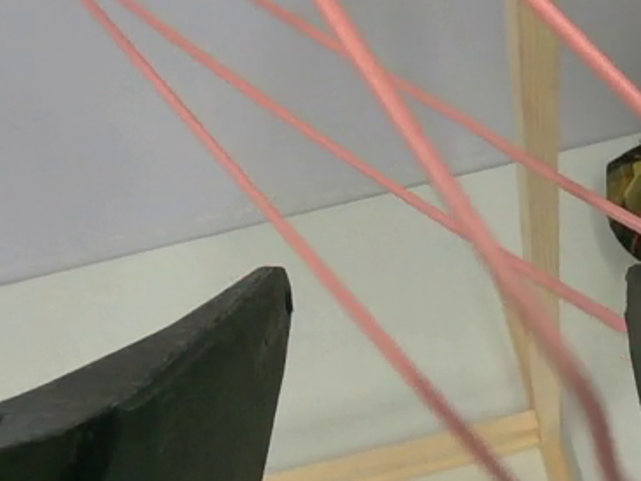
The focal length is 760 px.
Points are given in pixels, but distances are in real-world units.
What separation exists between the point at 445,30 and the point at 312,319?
10.18 inches

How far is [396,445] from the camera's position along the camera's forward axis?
1.805 feet

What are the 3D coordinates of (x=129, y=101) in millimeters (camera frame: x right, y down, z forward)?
(-139, -105, 596)

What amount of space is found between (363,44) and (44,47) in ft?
0.716

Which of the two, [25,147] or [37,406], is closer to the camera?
[37,406]

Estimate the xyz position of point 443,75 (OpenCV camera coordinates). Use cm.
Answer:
(10.0, -13.3, 59.6)

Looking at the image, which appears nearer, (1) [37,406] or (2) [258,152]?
(1) [37,406]

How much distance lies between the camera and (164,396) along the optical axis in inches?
3.64

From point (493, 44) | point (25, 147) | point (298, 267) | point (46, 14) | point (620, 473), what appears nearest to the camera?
point (620, 473)

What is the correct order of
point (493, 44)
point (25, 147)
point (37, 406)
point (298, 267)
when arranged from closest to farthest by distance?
point (37, 406) < point (493, 44) < point (25, 147) < point (298, 267)

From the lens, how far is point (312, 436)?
22.85 inches

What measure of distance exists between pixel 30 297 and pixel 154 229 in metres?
0.127

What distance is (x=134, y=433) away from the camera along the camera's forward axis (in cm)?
8.6

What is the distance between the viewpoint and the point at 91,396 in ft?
0.298

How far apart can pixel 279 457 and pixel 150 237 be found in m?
0.247

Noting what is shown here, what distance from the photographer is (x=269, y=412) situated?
13.8 cm

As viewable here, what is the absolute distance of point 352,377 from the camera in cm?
60.0

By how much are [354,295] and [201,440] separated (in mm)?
536

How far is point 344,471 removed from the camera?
1.808 ft

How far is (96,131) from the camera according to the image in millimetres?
617

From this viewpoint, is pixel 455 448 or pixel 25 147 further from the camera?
pixel 25 147

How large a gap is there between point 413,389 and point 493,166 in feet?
0.758

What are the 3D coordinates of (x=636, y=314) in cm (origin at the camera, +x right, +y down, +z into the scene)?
(5.8, 1.4, 13.2)
